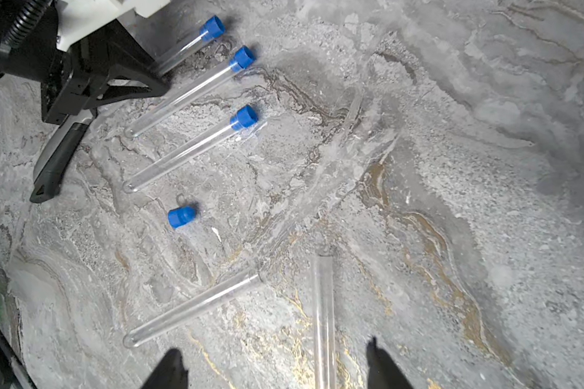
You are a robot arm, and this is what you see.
In comparison with the marble at pixel (565, 128), is the bare tube at pixel (325, 353) positioned left or right in the photo?
[a] right
[b] left
Answer:
b
Toward the bare tube at pixel (325, 353), does the marble at pixel (565, 128) need to move up or down in the image?
[a] down
[b] up
Answer:
a
